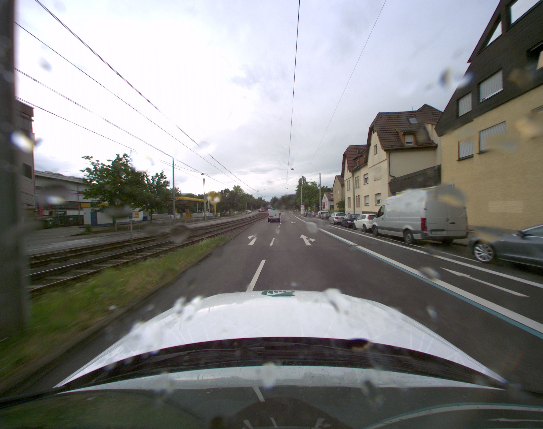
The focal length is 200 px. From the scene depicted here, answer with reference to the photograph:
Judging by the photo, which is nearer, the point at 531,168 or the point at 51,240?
the point at 531,168

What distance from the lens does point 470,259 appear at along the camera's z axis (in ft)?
21.6

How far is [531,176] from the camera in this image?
370 inches

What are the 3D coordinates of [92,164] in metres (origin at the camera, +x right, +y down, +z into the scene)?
(-20.57, -5.41, 22.84)

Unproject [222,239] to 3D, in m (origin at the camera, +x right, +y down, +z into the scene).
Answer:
(-2.90, 1.41, 11.25)

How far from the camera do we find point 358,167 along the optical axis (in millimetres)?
31529

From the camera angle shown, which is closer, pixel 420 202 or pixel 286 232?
pixel 420 202

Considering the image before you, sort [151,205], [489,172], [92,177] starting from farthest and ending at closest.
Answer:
[151,205]
[92,177]
[489,172]

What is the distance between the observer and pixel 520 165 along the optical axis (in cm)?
982

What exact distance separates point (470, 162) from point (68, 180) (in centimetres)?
6756

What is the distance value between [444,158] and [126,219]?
67.4 ft

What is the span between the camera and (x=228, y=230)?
18.5m

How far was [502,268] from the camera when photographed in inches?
219

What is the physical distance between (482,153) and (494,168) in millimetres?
1185

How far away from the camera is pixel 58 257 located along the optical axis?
8.44 meters

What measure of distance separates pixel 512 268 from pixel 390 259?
116 inches

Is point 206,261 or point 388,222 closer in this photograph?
point 206,261

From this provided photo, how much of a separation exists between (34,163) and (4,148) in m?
39.3

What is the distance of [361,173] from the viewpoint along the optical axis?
31.8m

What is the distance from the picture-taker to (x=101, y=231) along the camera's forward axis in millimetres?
22548

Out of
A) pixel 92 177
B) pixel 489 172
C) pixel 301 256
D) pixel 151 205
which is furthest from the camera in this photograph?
pixel 151 205

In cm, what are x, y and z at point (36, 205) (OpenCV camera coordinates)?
(-3248, -106, 2770)

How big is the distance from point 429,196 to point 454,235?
1926 millimetres
